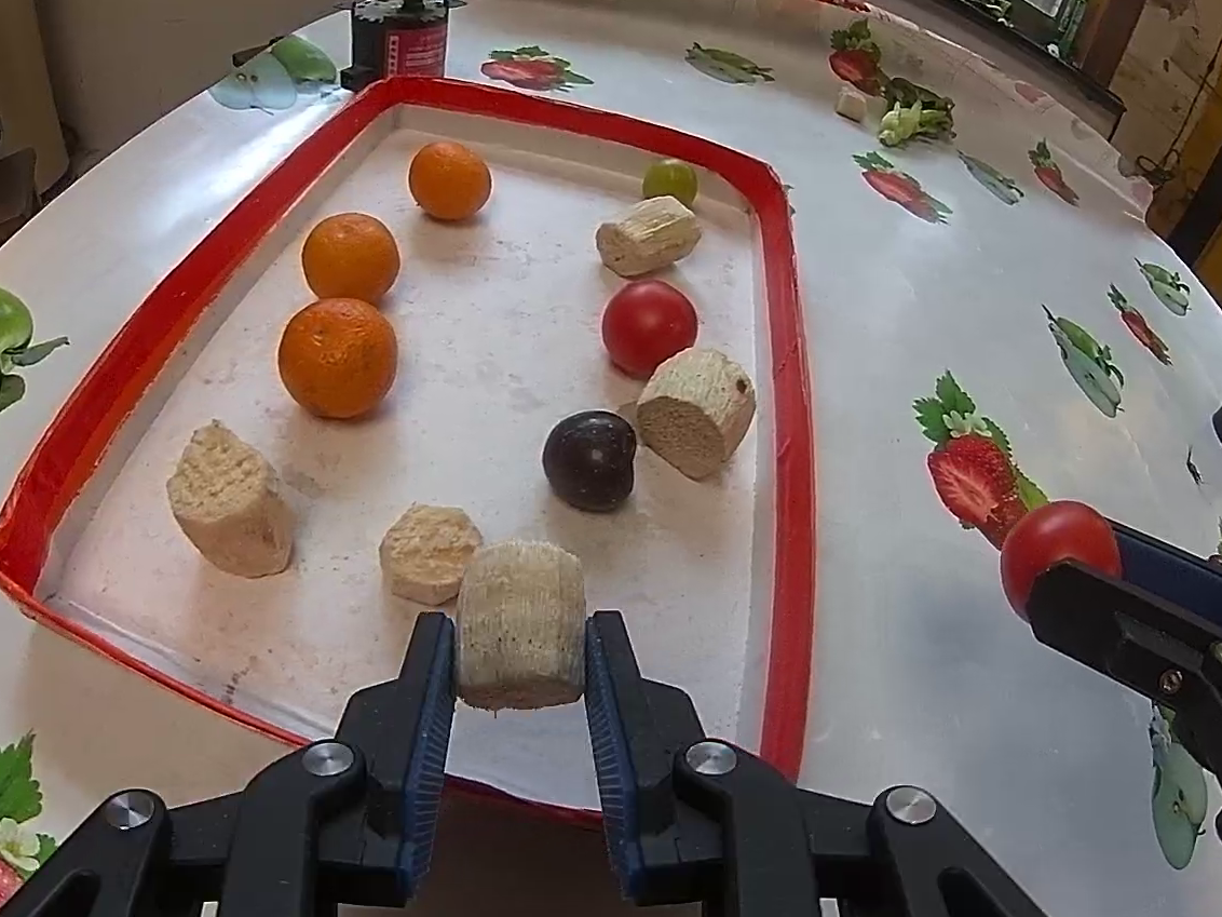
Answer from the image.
Which wording, farther from or closer to, turns 'the green grape @ x=671, y=181 is ___ the lens than the dark plum' into a correct statement?

farther from

For a loop over y counting up from 0 in top-left-origin pixel coordinates, which is reached first, the dark plum or the green grape @ x=671, y=181?

the green grape

A robot must accept the correct claim about distance to the camera. Which does it accept: the green grape @ x=671, y=181 is nearer or the dark plum is nearer?

the dark plum is nearer

If you crop this photo a little at a time from the bottom edge, which of the green grape @ x=671, y=181 or the dark plum gets cut off first?

the dark plum

